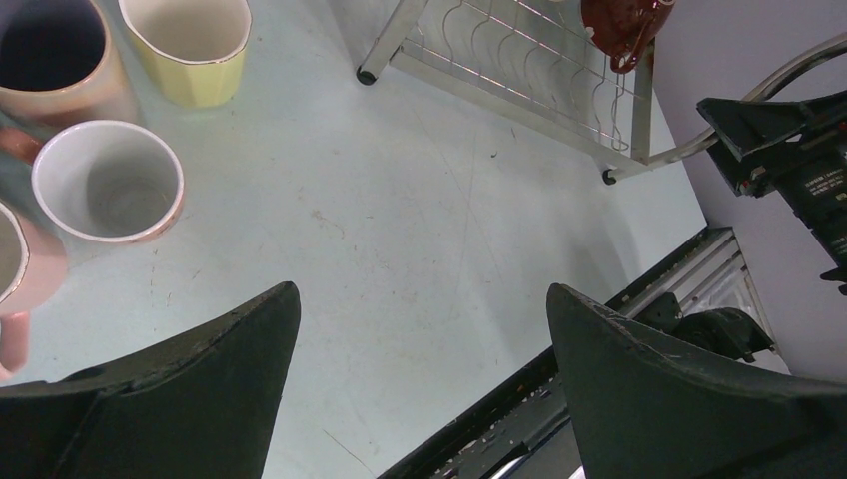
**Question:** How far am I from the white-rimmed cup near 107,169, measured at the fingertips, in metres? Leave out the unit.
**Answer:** 0.313

